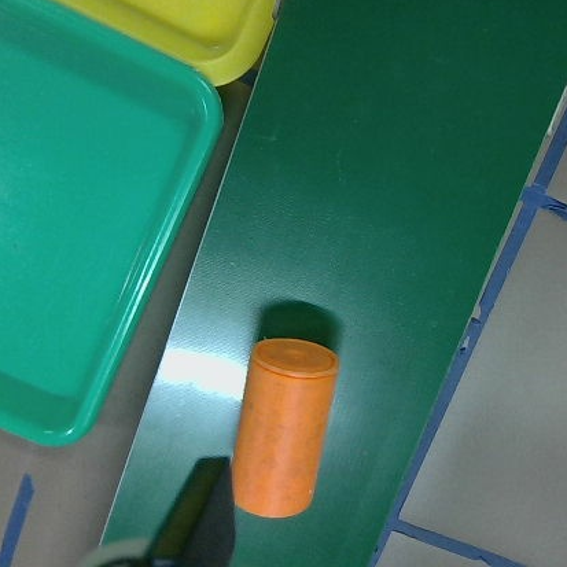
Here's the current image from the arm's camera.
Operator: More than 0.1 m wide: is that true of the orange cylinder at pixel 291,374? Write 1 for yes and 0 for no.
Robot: 0
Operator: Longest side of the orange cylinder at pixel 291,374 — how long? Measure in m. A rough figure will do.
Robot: Approximately 0.09 m
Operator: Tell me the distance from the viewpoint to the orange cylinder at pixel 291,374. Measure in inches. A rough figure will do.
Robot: Approximately 13 in
